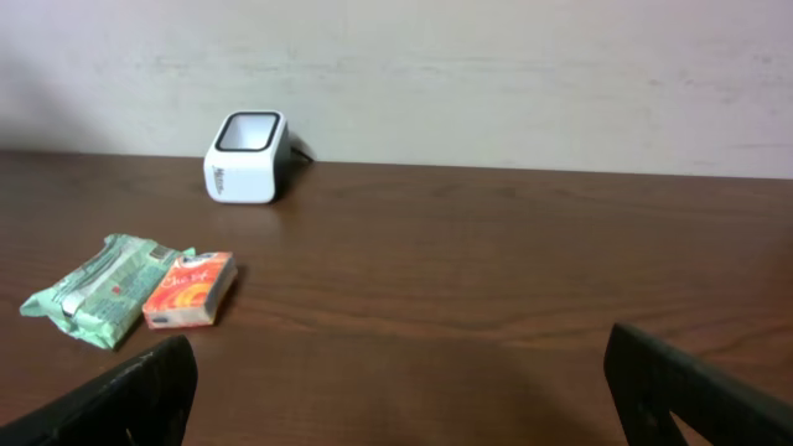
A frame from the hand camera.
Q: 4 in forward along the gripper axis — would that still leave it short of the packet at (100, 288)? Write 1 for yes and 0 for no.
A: 1
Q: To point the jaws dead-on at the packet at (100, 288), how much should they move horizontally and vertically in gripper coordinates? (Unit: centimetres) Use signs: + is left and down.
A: 23.9, 11.3
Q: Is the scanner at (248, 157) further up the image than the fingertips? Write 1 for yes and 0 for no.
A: 1
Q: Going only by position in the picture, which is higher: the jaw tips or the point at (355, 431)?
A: the jaw tips
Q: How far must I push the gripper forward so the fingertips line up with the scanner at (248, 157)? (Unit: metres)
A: 0.399
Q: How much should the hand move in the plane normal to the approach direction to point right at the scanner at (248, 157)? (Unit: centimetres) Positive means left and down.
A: 17.7, 6.0
